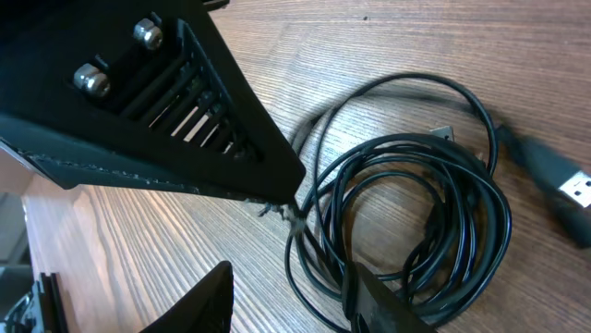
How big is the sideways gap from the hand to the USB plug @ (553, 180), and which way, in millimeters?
125 millimeters right

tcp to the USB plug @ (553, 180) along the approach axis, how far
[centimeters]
~5.5 centimeters

